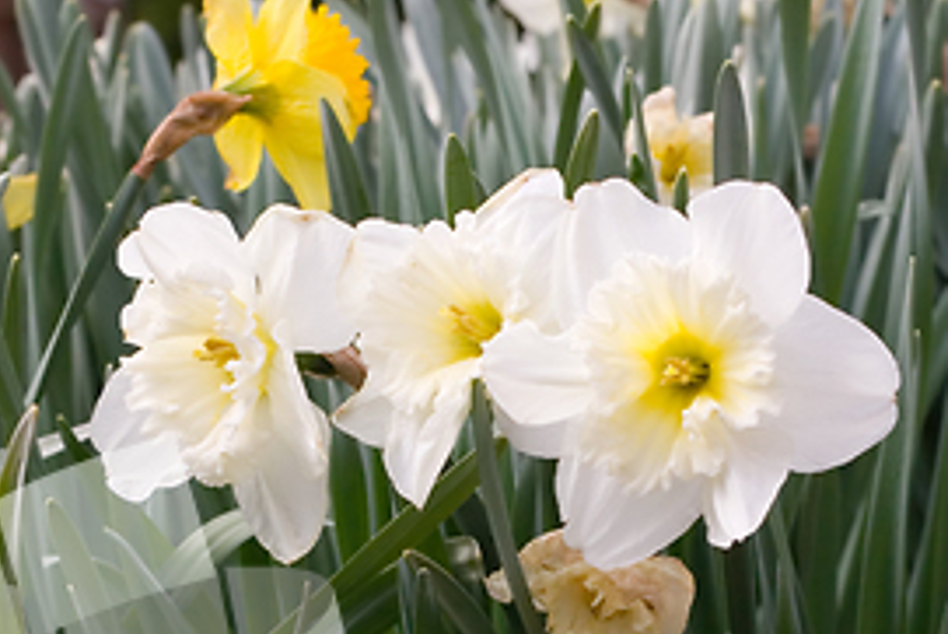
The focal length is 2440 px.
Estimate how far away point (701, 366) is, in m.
0.546
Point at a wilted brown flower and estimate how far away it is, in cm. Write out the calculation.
Position in the image: (603, 607)
Endpoints: (494, 572), (683, 632)
Size in the image = √((683 - 494)² + (632 - 572)²) = 198 px
True size ≈ 4.5 cm
Distance from the camera = focal length × true size / size in the image = 2440 × 4.5 / 198 = 55.5 cm
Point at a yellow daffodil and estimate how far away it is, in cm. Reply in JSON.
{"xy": [285, 82], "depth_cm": 68.8}
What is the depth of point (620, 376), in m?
0.528
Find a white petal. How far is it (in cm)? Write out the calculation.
Position in the image: (834, 387)
Endpoints: (820, 299), (841, 460)
Size in the image = √((841 - 820)² + (460 - 299)²) = 162 px
True size ≈ 3.5 cm
Distance from the camera = focal length × true size / size in the image = 2440 × 3.5 / 162 = 52.7 cm
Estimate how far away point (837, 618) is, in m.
0.676
